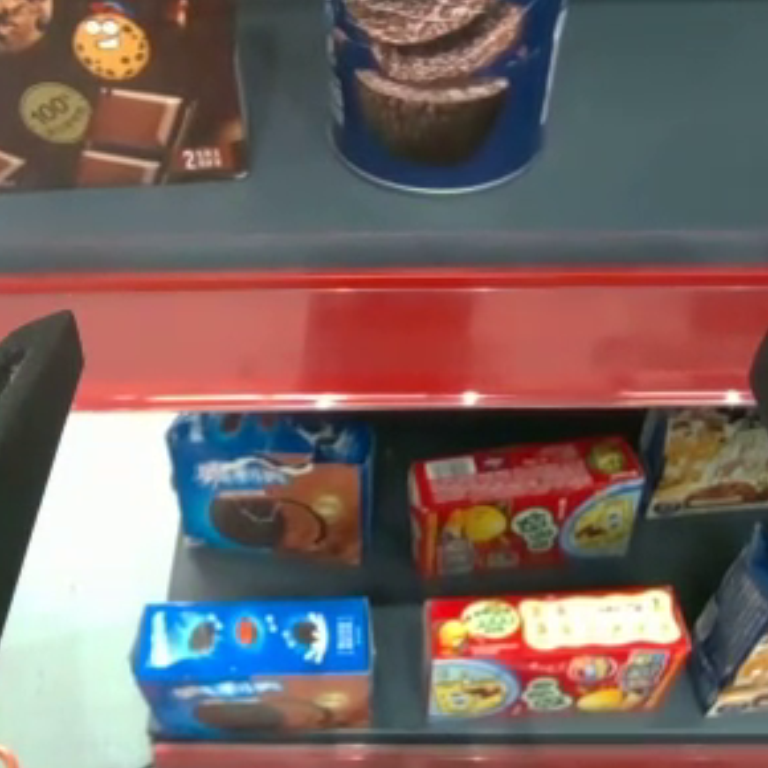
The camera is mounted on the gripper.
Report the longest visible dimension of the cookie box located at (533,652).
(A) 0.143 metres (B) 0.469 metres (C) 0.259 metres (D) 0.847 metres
(A) 0.143 metres
